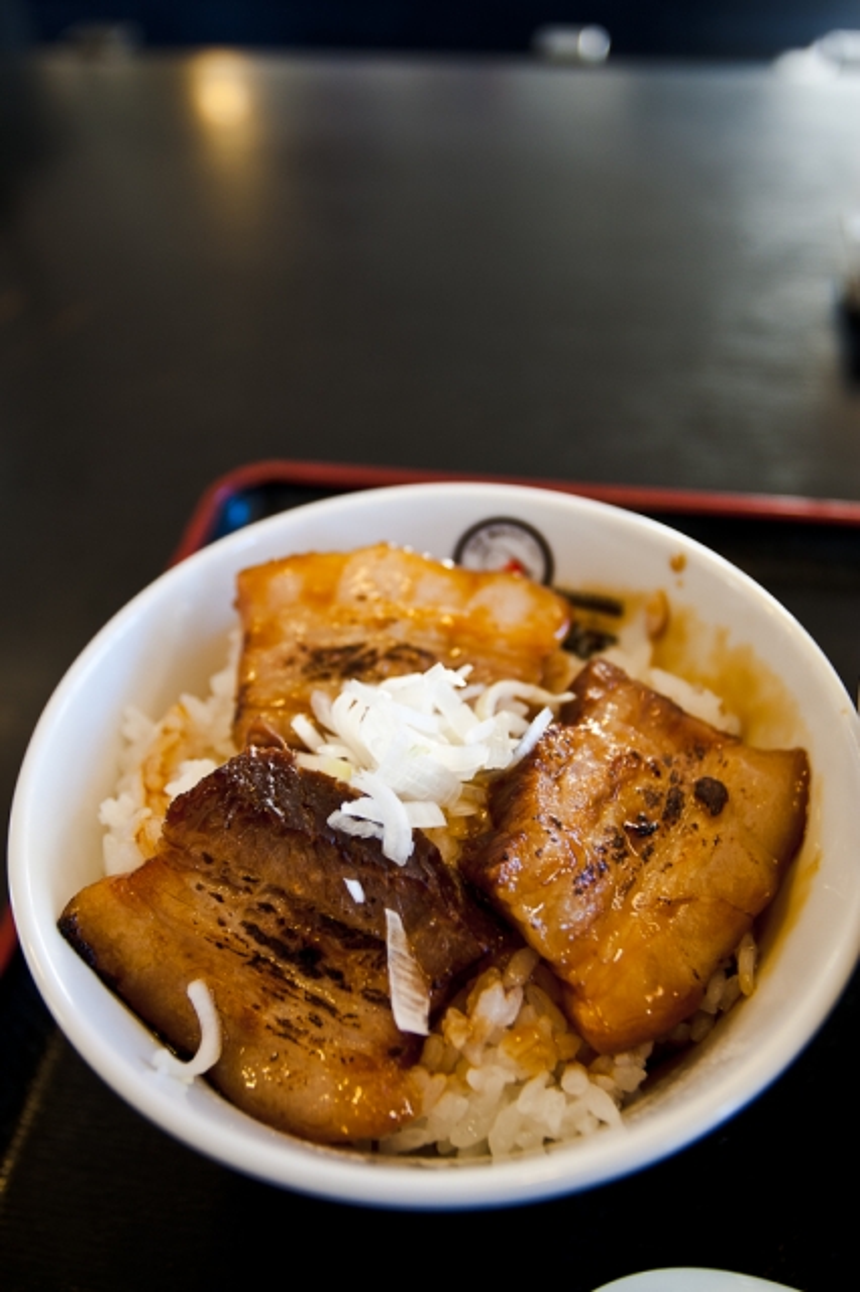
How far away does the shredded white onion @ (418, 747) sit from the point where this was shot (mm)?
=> 189
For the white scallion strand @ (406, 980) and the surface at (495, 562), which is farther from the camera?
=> surface at (495, 562)
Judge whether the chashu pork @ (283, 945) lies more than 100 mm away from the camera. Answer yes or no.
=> Yes.
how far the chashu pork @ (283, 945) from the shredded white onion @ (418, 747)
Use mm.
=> 34
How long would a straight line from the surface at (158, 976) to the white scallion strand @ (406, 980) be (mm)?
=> 34
